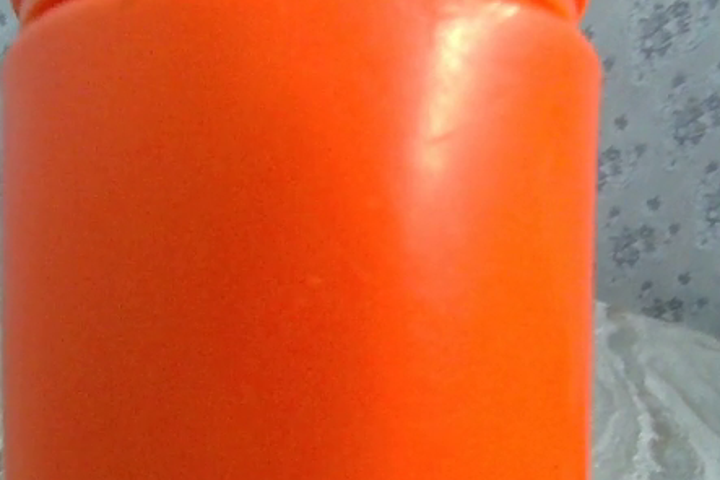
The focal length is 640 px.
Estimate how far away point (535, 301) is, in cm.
5.0
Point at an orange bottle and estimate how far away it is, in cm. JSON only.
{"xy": [299, 132], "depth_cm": 4.5}
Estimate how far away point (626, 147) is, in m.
0.59
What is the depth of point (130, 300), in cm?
4.7
